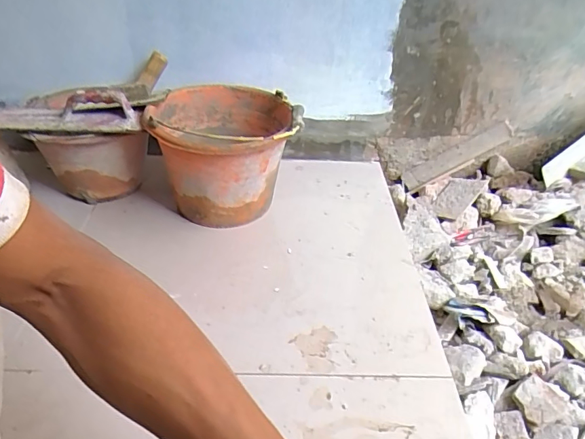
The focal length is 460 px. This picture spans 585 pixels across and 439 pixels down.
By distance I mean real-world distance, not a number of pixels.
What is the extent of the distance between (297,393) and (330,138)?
660mm

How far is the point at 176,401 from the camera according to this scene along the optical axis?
304 millimetres

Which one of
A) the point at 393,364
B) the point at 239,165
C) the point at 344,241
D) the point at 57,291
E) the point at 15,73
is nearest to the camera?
the point at 57,291

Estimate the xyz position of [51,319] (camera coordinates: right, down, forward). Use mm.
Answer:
(-162, 67, 308)

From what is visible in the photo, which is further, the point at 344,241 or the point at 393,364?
the point at 344,241

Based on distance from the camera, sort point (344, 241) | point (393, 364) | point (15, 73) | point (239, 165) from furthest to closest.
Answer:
1. point (15, 73)
2. point (344, 241)
3. point (239, 165)
4. point (393, 364)

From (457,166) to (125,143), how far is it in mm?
778

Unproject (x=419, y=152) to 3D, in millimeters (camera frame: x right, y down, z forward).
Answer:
(312, -164, 1125)

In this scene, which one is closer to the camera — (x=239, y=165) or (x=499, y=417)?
(x=499, y=417)

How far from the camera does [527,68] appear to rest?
1.013 meters

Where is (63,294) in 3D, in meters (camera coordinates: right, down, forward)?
(-0.151, 0.049, 0.303)

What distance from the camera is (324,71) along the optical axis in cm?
99.1

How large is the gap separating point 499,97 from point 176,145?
737 mm

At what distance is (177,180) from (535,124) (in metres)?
0.839

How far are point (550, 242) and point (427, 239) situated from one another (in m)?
0.264

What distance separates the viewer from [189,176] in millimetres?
804

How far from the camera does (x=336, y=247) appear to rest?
0.857 metres

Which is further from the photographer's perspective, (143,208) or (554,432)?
(143,208)

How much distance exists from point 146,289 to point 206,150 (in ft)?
1.439

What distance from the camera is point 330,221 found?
3.070 ft

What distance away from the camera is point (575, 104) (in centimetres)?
106.8

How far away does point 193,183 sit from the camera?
81.1 cm

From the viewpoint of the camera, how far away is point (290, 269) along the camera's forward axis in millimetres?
806
